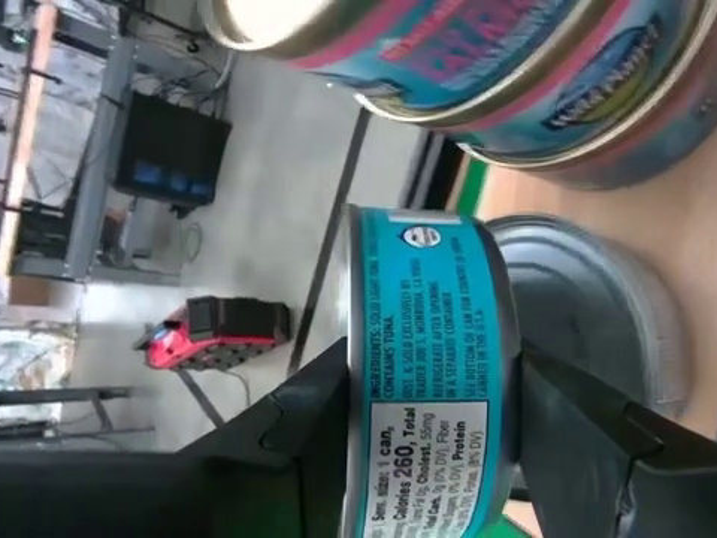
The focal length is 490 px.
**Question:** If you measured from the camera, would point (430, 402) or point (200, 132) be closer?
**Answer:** point (430, 402)

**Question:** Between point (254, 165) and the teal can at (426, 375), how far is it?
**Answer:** 231.4 centimeters

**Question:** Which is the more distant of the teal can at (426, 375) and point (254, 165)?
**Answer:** point (254, 165)

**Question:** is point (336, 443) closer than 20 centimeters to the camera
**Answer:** yes

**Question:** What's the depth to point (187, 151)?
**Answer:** 245.4 centimeters

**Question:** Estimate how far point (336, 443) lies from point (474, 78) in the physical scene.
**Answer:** 7.0 centimeters

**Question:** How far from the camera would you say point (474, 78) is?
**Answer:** 9.1 centimeters

